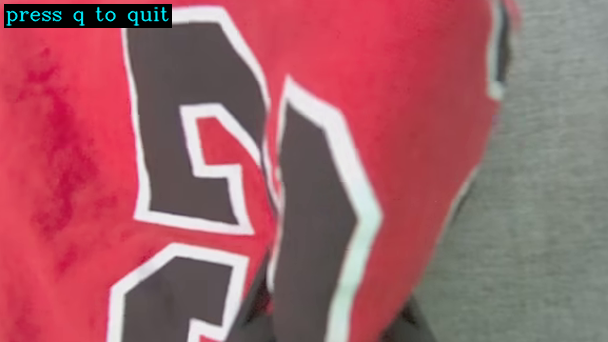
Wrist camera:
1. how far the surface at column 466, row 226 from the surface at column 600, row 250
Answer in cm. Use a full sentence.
The vector from the surface at column 466, row 226 to the surface at column 600, row 250 has a length of 3.6cm.
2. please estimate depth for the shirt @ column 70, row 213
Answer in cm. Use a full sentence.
The photo places the shirt @ column 70, row 213 at a depth of 11.1cm.
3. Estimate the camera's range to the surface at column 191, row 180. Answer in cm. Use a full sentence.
The surface at column 191, row 180 sits 10.0cm from the camera.
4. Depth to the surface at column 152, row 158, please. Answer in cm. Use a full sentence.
The z-distance from the camera to the surface at column 152, row 158 is 10.4cm.
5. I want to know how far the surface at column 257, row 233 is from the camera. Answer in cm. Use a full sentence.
Along the camera's viewing axis, the surface at column 257, row 233 is 9.6cm out.
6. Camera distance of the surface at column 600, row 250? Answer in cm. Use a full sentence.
The range from the camera to the surface at column 600, row 250 is 13.5cm.
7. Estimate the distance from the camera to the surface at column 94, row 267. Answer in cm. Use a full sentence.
Looking through the camera, the surface at column 94, row 267 is about 10.7cm away.
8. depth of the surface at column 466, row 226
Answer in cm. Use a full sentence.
The z-distance from the camera to the surface at column 466, row 226 is 14.5cm.
